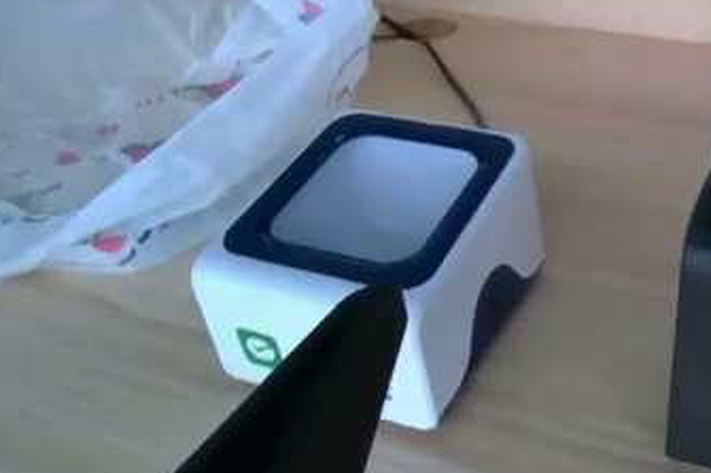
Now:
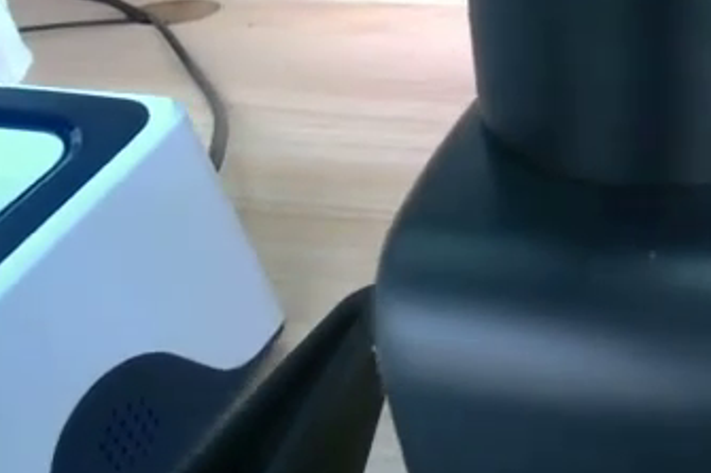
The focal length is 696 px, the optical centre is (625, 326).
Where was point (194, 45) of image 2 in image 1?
[447, 57]
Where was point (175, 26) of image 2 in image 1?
[433, 42]
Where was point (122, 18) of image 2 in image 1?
[393, 34]
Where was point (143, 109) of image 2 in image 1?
[511, 143]
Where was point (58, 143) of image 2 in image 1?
[473, 158]
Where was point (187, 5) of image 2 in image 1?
[436, 23]
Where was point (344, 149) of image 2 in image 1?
[558, 148]
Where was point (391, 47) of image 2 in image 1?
[582, 68]
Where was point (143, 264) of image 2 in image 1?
[508, 221]
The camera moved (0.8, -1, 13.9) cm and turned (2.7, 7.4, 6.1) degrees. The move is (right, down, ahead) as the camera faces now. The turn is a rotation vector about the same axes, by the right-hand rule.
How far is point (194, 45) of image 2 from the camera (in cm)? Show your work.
In image 1: (447, 57)
Lens distortion: small
Without the rotation = (447, 57) rotated by (-2.7, -7.4, -6.1) degrees = (324, 109)
Shift in x = 324 − 194 = 130 px
Pixels from centre = 324 − 625 = -301 px
Depth = (focal length × move right − pixels from centre × move ahead) / shift = (696 × 0.8 − (-301) × 13.9) / 130 = (556.8 − (-4183.9)) / 130 = 4740.7 / 130 = 36.5 cm
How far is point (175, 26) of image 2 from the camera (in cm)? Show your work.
In image 1: (433, 42)
Lens distortion: small
Without the rotation = (433, 42) rotated by (-2.7, -7.4, -6.1) degrees = (308, 94)
Shift in x = 308 − 175 = 133 px
Pixels from centre = 308 − 625 = -317 px
Depth = (focal length × move right − pixels from centre × move ahead) / shift = (696 × 0.8 − (-317) × 13.9) / 133 = (556.8 − (-4406.3)) / 133 = 4963.1 / 133 = 37.3 cm
